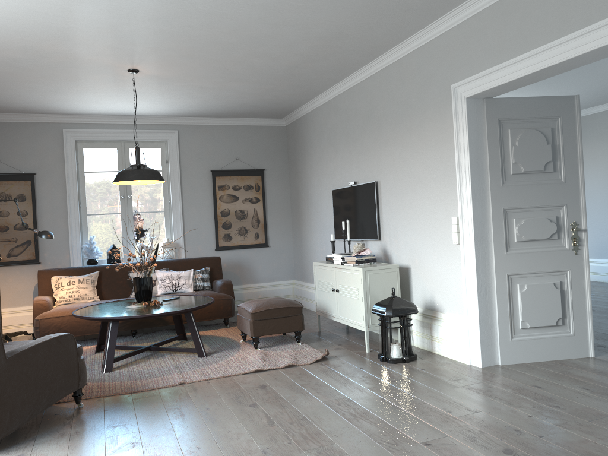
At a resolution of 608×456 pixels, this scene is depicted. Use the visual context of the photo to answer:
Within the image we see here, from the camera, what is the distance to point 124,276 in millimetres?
6368

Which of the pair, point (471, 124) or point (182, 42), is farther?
point (182, 42)

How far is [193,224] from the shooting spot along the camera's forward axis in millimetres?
7311

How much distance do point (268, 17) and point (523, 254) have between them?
266 centimetres

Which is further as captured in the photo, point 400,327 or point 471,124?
point 400,327

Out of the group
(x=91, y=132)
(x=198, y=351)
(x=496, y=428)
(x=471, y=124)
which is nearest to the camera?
(x=496, y=428)

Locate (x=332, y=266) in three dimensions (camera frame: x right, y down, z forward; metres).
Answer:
(0.28, 0.42, 5.28)

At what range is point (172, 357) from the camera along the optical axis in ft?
16.0

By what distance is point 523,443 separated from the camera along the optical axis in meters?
2.67

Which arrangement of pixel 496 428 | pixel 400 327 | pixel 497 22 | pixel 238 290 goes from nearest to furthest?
pixel 496 428
pixel 497 22
pixel 400 327
pixel 238 290

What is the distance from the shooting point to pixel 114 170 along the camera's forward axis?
6991 mm

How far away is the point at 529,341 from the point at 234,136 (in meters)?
4.92

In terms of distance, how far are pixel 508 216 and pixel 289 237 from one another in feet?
13.6

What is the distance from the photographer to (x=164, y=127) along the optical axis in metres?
7.20

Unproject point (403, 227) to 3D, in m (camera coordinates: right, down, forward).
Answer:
(0.94, 0.03, 4.97)

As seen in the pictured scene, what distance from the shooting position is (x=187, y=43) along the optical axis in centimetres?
440

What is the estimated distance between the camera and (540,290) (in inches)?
161

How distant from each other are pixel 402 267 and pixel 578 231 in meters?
1.55

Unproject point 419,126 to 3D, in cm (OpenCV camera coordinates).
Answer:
(102, -87, 464)

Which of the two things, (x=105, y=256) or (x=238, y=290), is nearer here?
(x=105, y=256)

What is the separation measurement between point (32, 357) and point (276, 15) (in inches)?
113

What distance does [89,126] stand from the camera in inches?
270

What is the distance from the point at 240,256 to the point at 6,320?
3.02 meters
